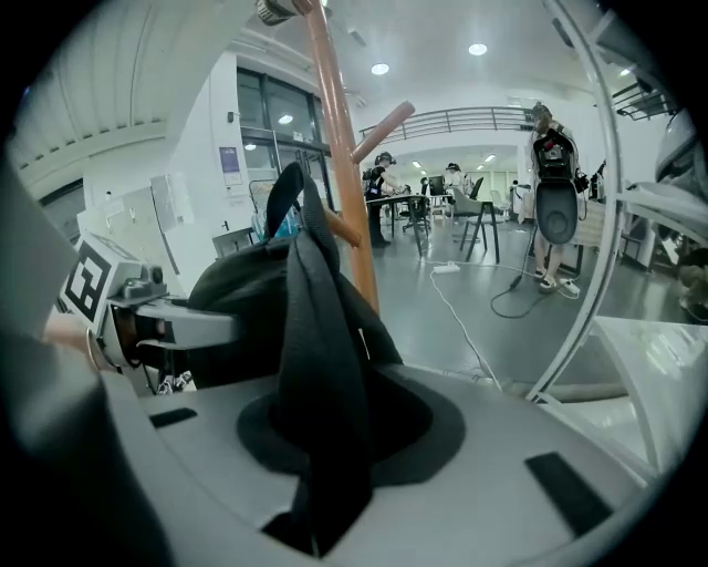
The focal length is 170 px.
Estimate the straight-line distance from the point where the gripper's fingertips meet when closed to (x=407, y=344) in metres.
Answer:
0.812

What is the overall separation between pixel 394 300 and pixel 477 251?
145.2cm

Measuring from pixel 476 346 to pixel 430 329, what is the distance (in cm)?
25.7

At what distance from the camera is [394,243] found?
2.757m

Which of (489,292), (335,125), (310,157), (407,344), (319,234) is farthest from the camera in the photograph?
(310,157)

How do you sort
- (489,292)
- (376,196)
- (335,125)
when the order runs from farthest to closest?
(376,196)
(489,292)
(335,125)

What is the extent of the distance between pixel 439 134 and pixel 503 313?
18.836 feet

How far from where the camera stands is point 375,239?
2567mm

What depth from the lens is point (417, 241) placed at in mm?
1909

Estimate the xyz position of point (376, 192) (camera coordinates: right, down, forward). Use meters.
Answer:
(0.329, -1.257, 2.188)

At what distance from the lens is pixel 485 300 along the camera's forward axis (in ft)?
3.170

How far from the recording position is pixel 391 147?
4.642 m

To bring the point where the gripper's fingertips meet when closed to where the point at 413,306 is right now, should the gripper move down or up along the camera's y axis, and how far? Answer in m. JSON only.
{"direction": "down", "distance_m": 0.122}

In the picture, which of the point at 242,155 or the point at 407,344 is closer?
the point at 407,344

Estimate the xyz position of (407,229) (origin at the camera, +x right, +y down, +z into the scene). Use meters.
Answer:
(1.266, -1.193, 3.703)

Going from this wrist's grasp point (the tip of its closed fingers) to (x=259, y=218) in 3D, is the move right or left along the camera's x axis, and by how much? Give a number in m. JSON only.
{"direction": "left", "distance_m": 1.214}

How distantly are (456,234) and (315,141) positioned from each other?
425.9 cm

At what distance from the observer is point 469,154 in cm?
361.2

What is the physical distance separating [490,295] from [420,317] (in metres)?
0.586

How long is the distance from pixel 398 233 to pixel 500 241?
201.2 cm

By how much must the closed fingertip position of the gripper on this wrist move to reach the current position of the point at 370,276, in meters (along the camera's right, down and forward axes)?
(0.031, -0.060, 0.136)

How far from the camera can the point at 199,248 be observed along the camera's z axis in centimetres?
151.8

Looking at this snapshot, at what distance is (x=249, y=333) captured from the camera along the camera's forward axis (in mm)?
120

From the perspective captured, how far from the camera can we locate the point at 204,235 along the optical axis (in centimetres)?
154.2

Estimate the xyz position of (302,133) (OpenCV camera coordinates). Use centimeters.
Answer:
(-130.8, -378.5, 335.5)

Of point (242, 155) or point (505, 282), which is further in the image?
point (242, 155)

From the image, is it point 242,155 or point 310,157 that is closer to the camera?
point 242,155
